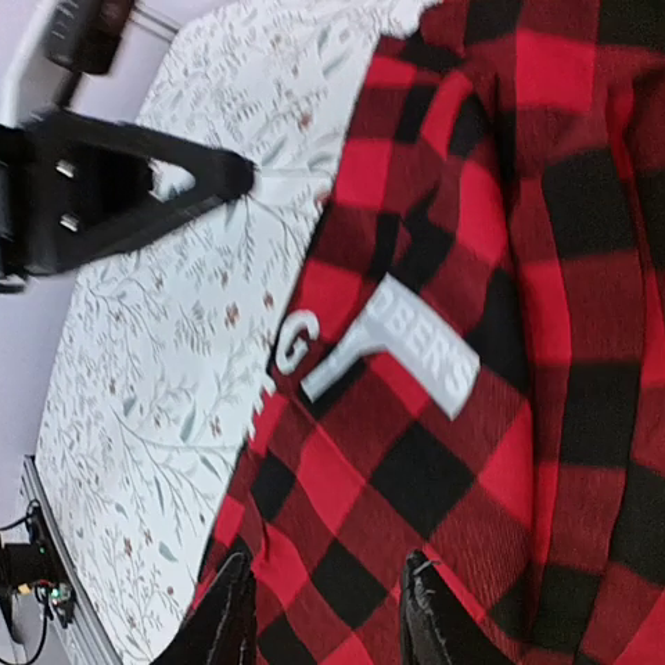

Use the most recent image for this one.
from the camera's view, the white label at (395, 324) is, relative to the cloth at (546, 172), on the left.
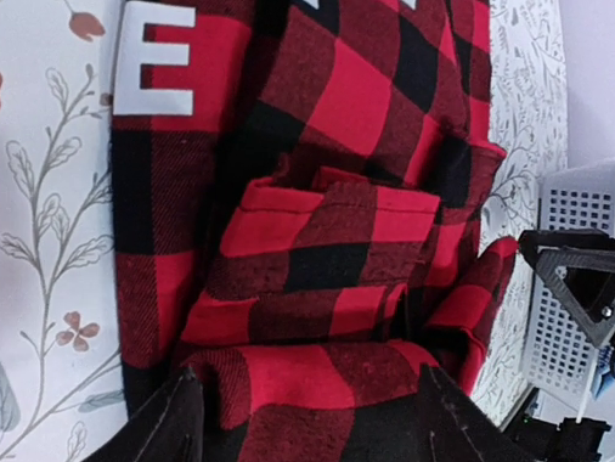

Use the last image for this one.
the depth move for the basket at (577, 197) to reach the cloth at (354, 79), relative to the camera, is closer
